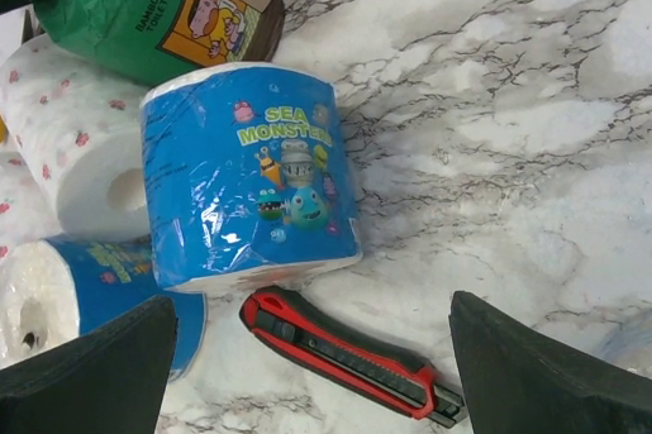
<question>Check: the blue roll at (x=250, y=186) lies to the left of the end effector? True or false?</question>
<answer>true</answer>
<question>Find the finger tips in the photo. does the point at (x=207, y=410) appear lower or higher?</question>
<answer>lower</answer>
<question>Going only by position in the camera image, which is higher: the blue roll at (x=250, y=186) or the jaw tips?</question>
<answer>the blue roll at (x=250, y=186)</answer>
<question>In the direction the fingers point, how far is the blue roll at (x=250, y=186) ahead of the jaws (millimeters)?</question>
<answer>85 mm</answer>
